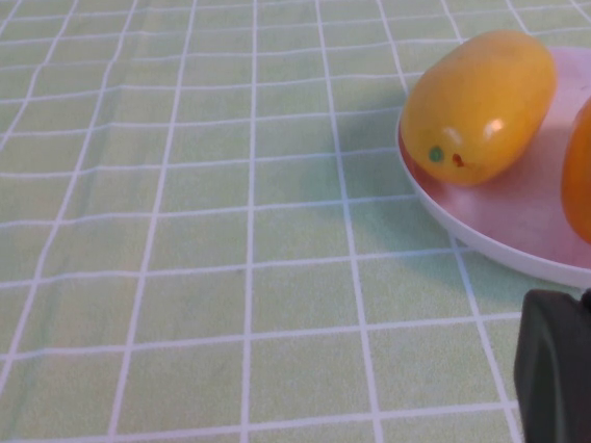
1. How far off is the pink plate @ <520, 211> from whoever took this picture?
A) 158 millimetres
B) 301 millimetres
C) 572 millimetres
B
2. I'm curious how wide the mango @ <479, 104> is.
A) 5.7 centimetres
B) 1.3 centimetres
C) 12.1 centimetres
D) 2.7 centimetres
A
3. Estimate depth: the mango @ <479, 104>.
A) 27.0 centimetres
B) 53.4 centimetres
A
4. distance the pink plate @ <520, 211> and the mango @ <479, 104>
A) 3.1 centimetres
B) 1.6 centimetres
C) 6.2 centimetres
C
